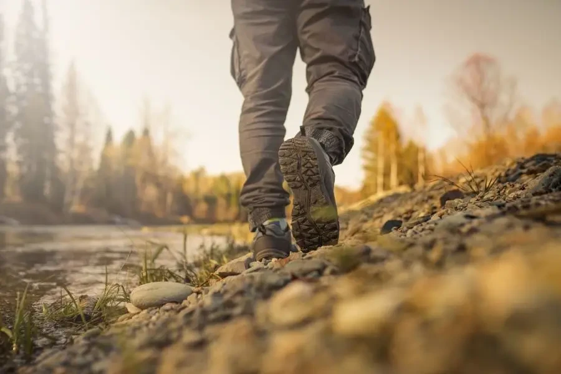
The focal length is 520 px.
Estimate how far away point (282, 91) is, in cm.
145.7
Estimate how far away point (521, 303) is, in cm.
58.6
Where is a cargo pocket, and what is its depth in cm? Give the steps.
Location: (364, 47)
Edges: (363, 88), (365, 7)
Apparent span = sqrt((365 - 363)**2 + (88 - 7)**2) = 81 px
Actual span ~ 22.1 cm
Depth = focal length * actual span / apparent span = 520 * 22.1 / 81 = 141.9 cm
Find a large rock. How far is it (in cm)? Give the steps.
Location: (159, 294)
Edges: (130, 298), (192, 289)
Apparent span = sqrt((192 - 130)**2 + (298 - 289)**2) = 63 px
Actual span ~ 13.2 cm
Depth = focal length * actual span / apparent span = 520 * 13.2 / 63 = 109.0 cm
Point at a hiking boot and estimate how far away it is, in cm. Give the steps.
Location: (310, 192)
Edges: (300, 137), (321, 245)
Apparent span = sqrt((321 - 300)**2 + (245 - 137)**2) = 110 px
Actual span ~ 24.5 cm
Depth = focal length * actual span / apparent span = 520 * 24.5 / 110 = 115.8 cm
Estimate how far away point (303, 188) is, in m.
1.162
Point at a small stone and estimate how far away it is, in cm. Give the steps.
Location: (366, 313)
Edges: (333, 327), (402, 297)
Apparent span = sqrt((402 - 333)**2 + (327 - 297)**2) = 75 px
Actual span ~ 9.2 cm
Depth = focal length * actual span / apparent span = 520 * 9.2 / 75 = 63.8 cm
